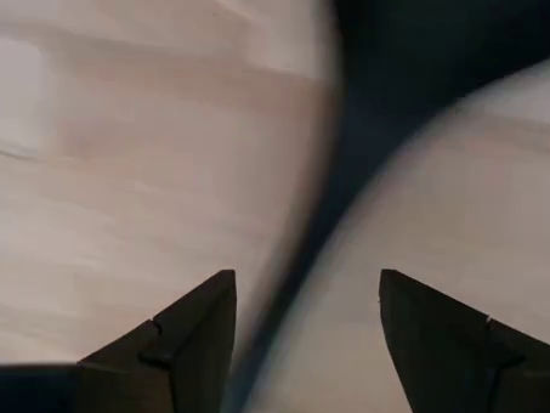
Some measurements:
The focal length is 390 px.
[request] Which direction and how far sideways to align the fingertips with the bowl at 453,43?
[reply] Right by 48 millimeters.
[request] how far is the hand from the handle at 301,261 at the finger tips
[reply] 46 millimeters.
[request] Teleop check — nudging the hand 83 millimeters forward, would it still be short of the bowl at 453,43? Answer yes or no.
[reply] No.
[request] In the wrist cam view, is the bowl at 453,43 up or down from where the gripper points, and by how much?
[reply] Up by 67 millimeters.
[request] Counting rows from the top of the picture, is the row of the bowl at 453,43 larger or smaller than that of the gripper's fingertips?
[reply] Smaller.
